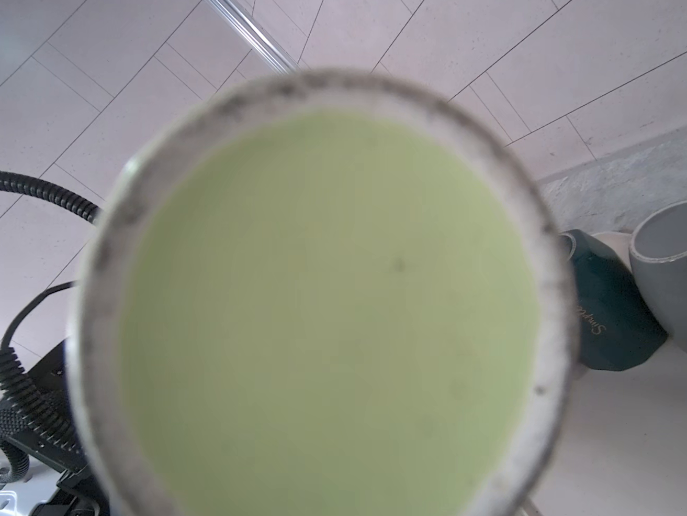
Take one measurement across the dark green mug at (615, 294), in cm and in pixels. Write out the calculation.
Real span ≈ 10.3 cm
Edges: (607, 245), (627, 368)
Span in pixels = √((627 − 607)² + (368 − 245)²) = 125 px
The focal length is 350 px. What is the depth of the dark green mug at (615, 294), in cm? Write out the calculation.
Distance from the camera = focal length × real span ÷ span in pixels = 350 × 10.3 ÷ 125 = 28.8 cm
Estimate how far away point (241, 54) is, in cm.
76.3
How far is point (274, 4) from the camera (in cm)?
68.7
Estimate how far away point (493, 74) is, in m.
0.54
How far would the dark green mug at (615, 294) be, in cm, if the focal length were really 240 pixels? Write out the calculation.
Distance from the camera = focal length × real span ÷ span in pixels = 240 × 10.3 ÷ 125 = 19.8 cm
